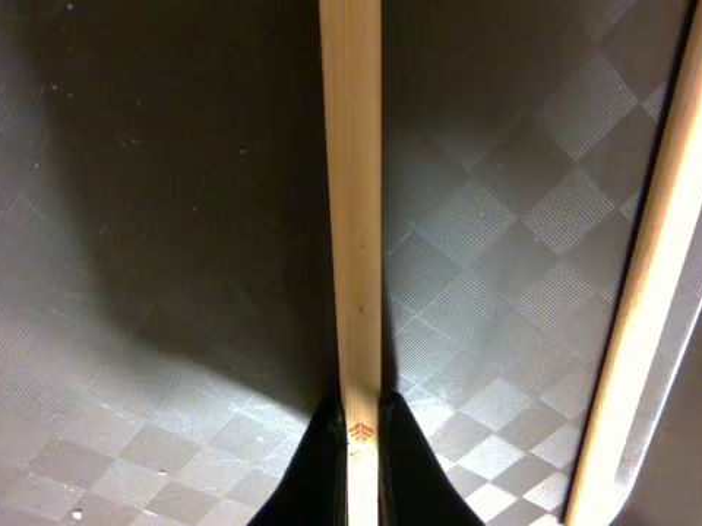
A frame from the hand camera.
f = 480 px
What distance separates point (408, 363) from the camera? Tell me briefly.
Approximately 9.2 centimeters.
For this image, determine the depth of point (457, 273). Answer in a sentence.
It's 8.3 centimeters away.
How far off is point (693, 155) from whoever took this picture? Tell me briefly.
Maybe 7.2 centimeters.
